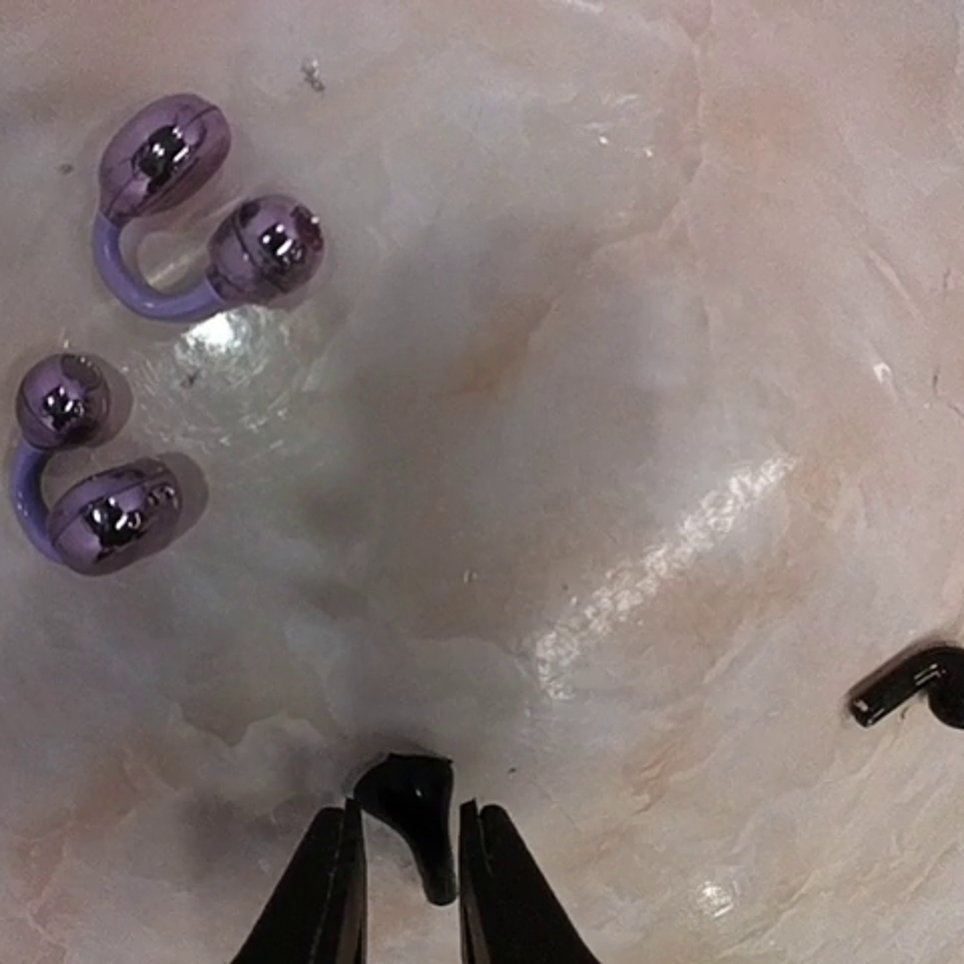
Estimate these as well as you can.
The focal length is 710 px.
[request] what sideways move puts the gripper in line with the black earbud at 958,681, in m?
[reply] 0.105 m right, more or less.
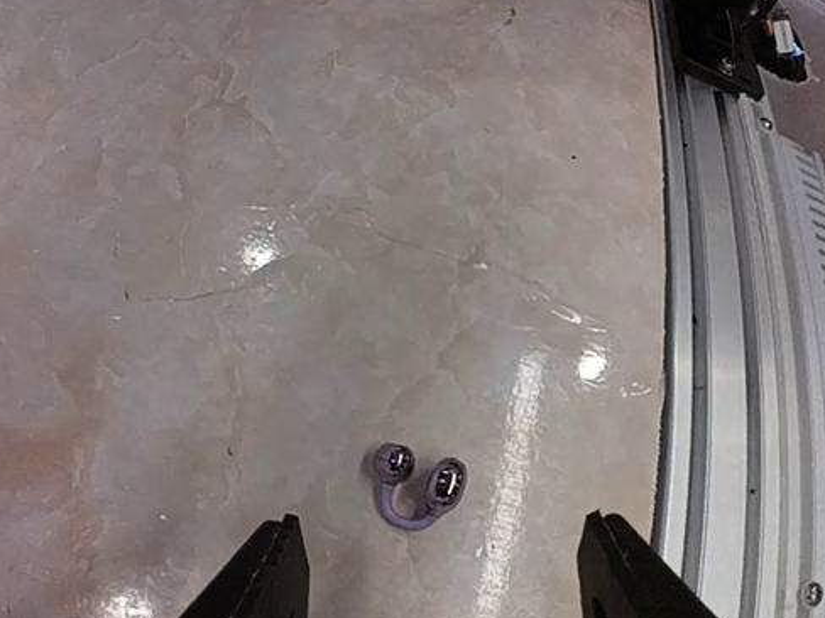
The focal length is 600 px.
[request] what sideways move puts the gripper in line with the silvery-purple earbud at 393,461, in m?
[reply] 0.014 m left, more or less.
